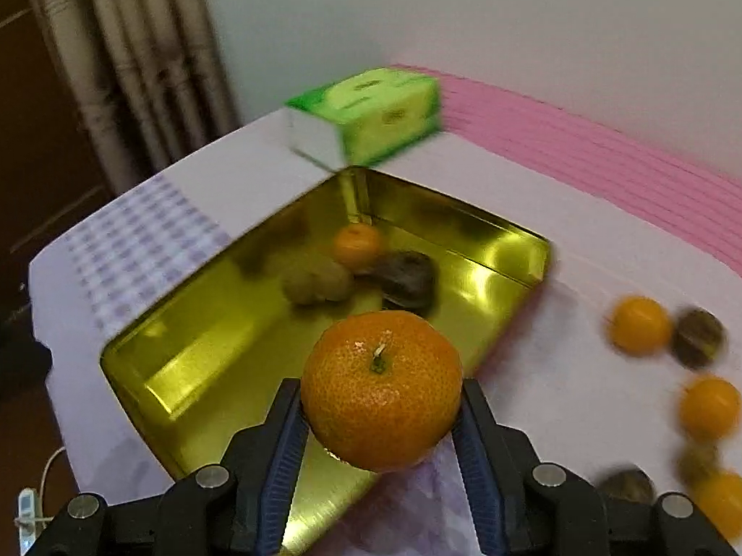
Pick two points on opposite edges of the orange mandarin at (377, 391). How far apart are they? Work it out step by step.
Real size: about 4.4 cm
Endpoints: (325, 447), (436, 329)
Size in pixels = sqrt((436 - 325)^2 + (447 - 329)^2) = 162 px
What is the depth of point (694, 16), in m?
0.33
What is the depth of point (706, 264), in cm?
32.4
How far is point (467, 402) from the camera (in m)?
0.11
